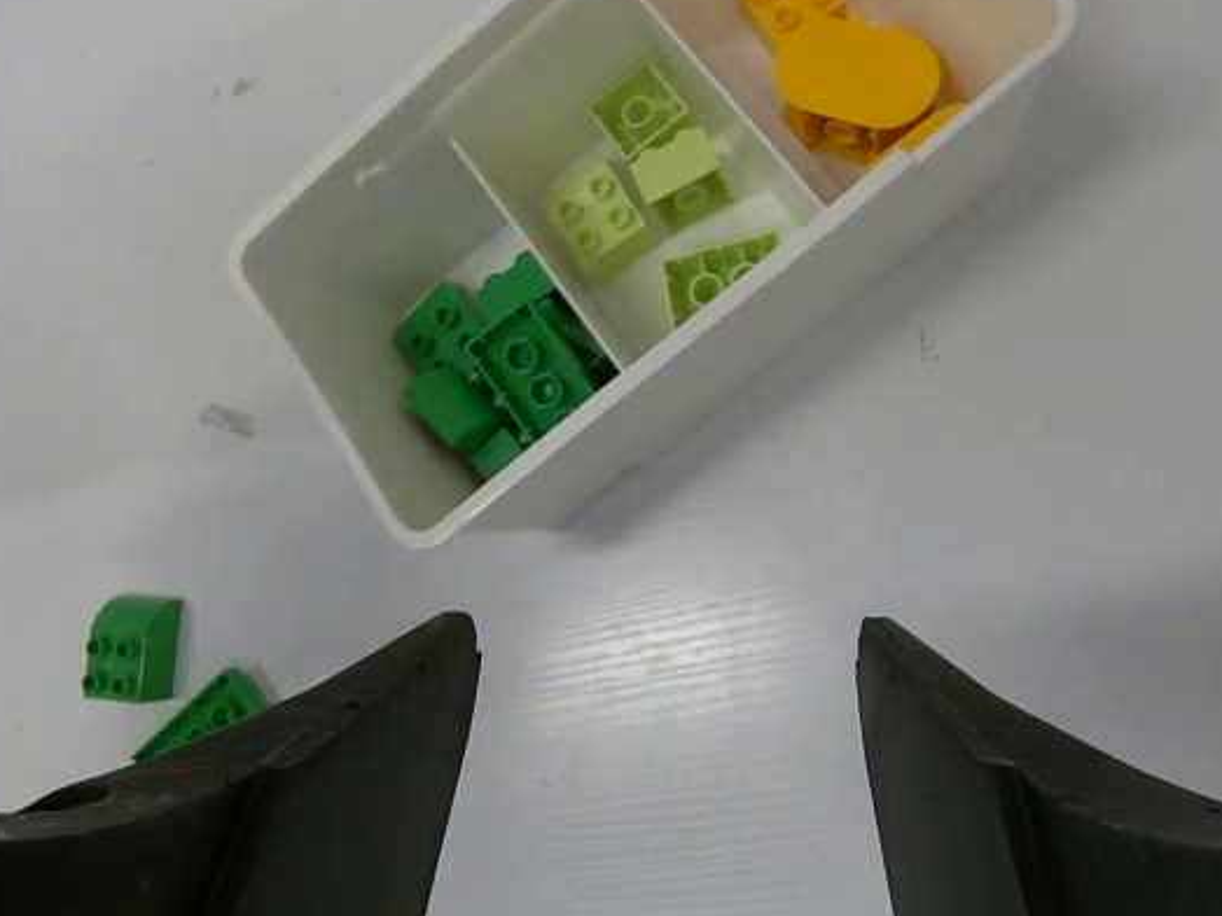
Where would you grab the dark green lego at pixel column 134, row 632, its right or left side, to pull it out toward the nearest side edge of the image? Left
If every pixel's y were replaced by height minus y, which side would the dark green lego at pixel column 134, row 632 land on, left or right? Left
